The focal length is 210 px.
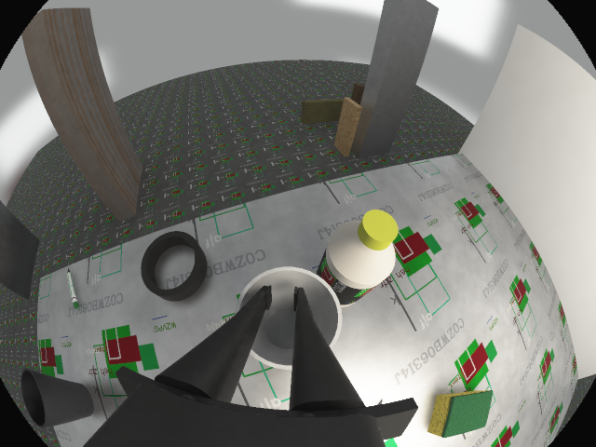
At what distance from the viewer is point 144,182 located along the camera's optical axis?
1.24 meters

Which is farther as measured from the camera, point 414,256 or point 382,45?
point 382,45

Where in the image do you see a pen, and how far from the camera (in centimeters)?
(72, 290), 18.9 centimeters

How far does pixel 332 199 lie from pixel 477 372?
15.13 inches

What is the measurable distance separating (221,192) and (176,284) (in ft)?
3.50

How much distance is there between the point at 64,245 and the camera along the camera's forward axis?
0.86 meters

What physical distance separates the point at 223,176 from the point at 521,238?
1.52 m

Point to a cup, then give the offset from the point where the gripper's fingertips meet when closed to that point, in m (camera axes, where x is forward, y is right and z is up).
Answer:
(284, 315), offset (0.069, -0.004, -0.051)

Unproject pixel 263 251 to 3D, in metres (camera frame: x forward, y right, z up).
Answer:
(0.279, -0.047, -0.039)

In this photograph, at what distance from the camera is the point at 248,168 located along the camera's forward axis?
53.56 inches

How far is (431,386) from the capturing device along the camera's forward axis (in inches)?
6.90

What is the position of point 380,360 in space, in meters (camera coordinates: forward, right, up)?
(0.203, 0.101, -0.168)

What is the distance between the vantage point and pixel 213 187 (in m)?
1.24

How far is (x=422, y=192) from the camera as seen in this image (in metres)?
0.37

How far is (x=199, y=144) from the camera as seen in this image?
4.944ft

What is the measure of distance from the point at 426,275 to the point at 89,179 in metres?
1.44

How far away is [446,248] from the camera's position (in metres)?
0.30

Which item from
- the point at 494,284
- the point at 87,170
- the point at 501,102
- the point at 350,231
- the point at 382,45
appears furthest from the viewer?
the point at 382,45

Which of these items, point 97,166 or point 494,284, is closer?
point 494,284

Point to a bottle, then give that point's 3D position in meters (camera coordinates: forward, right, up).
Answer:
[359, 256], at (0.159, 0.049, -0.026)
